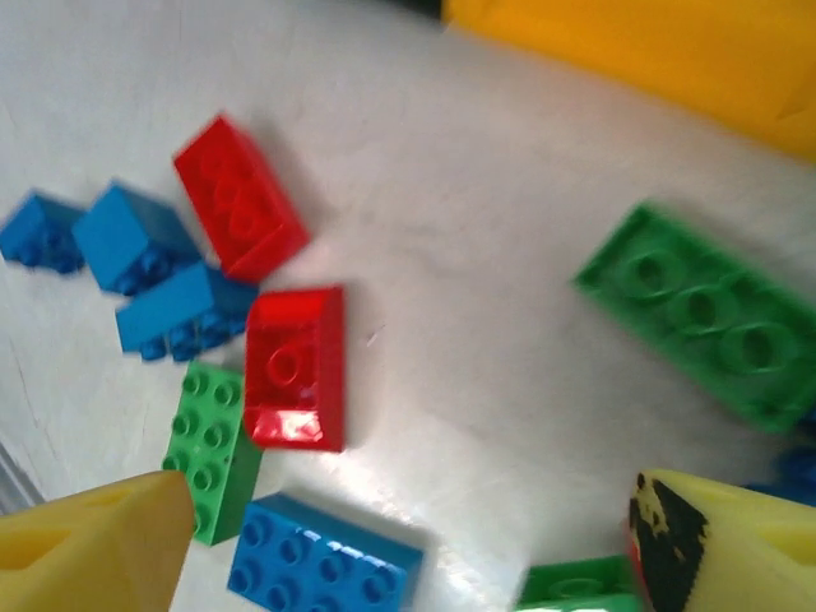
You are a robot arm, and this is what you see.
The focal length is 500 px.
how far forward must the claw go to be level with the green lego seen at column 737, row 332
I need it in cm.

That'd be 4.6 cm.

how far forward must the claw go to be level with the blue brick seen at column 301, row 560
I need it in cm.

That'd be 4.6 cm.

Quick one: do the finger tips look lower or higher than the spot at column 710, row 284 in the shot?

The finger tips are lower in the shot.

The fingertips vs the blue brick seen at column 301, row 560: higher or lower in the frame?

In the frame, the fingertips appear higher than the blue brick seen at column 301, row 560.

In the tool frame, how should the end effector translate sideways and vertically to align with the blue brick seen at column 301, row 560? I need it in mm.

The in-plane displacement from the gripper axis to the blue brick seen at column 301, row 560 amounts to 36 mm to the left and 79 mm down.

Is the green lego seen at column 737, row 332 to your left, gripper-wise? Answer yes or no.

No.

